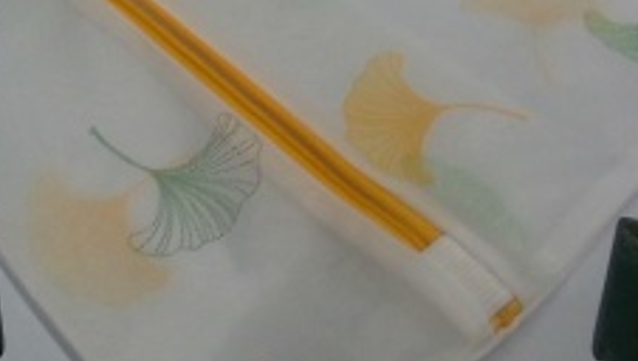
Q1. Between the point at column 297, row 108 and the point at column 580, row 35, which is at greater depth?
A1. point at column 580, row 35

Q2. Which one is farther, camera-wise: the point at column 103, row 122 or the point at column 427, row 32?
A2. point at column 427, row 32

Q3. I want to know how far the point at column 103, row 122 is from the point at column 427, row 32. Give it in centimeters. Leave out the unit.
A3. 12.7

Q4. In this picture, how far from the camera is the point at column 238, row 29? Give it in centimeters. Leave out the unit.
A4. 23.4

